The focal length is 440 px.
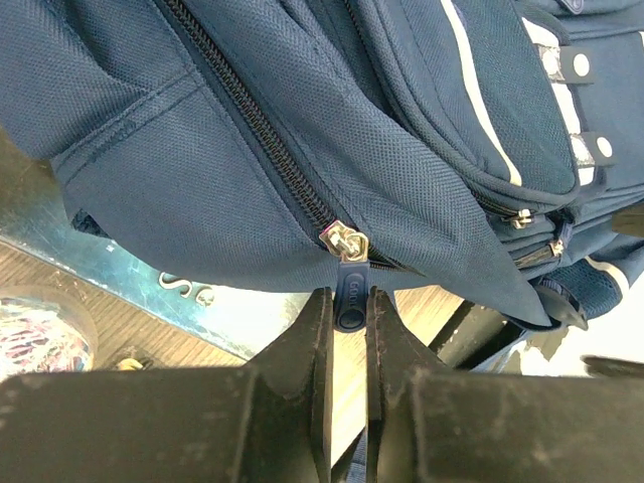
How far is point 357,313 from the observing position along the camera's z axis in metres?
0.133

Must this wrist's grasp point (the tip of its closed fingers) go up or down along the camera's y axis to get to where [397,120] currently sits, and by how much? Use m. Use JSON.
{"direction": "up", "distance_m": 0.059}

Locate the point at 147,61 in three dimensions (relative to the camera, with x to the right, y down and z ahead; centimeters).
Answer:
(-4.8, -5.0, 12.4)

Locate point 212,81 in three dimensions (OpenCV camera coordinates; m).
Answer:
(-0.031, -0.046, 0.126)

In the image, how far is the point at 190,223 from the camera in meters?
0.131

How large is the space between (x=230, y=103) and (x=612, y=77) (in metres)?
0.295

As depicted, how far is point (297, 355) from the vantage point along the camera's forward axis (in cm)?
8.6

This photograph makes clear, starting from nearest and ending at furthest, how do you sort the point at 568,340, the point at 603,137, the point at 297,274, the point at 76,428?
the point at 76,428, the point at 297,274, the point at 603,137, the point at 568,340

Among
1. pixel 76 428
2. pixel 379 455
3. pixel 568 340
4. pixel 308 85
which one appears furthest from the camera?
pixel 568 340

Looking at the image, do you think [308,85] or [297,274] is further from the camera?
[297,274]

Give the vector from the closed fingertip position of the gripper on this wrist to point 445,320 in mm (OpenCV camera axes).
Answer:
(87, 42, 178)

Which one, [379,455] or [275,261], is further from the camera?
[275,261]

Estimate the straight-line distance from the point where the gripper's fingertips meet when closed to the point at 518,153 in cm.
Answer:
10.2

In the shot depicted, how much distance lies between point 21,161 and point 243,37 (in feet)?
0.443

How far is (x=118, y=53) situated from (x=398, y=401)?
0.125 metres

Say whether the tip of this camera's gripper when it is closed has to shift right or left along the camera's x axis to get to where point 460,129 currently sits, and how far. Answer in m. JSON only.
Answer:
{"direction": "right", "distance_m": 0.041}

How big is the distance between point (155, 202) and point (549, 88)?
0.211m

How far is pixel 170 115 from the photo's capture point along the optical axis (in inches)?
4.93

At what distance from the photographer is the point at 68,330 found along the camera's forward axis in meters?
0.190

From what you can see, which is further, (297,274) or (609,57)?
(609,57)

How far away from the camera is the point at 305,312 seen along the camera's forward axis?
4.54 inches

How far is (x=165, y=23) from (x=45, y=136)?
45 mm

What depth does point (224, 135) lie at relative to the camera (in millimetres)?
127

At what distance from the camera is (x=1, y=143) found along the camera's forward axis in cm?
19.3

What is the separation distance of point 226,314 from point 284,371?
168mm

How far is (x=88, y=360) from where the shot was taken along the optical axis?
19.5cm

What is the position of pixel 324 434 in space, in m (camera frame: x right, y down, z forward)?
(0.001, 0.040, 0.089)
